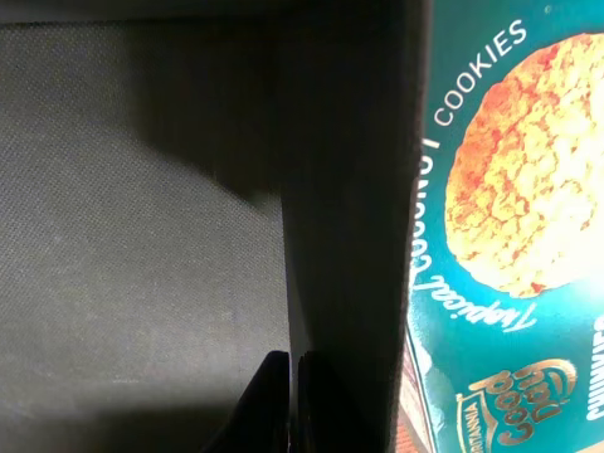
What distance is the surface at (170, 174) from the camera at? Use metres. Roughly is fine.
0.11 m
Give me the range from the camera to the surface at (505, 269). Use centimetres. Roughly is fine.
10 cm
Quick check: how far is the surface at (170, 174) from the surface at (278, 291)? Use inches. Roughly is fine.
2 in
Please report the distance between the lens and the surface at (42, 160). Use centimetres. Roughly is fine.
11 cm
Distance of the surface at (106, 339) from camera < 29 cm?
yes
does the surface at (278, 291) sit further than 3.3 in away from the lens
yes
